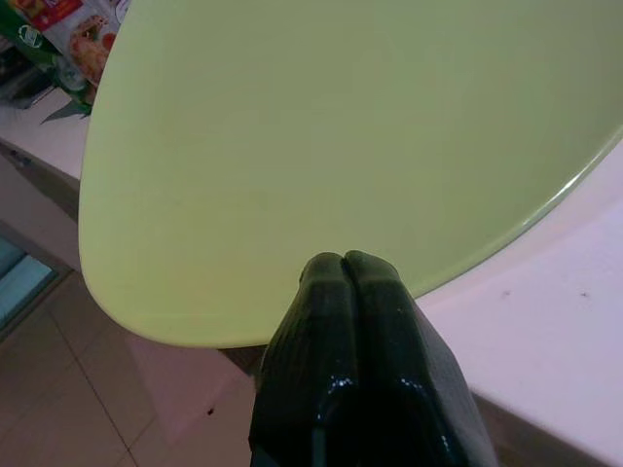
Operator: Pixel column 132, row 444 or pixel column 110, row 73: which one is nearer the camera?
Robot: pixel column 110, row 73
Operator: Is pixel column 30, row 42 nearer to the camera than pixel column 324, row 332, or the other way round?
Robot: pixel column 324, row 332
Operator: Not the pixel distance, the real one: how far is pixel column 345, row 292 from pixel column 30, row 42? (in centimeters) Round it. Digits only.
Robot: 43
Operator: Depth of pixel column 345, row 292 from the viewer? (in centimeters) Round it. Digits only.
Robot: 7
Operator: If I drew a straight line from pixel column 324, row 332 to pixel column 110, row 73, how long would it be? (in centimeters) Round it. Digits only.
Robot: 21
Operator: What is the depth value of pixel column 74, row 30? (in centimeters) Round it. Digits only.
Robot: 31
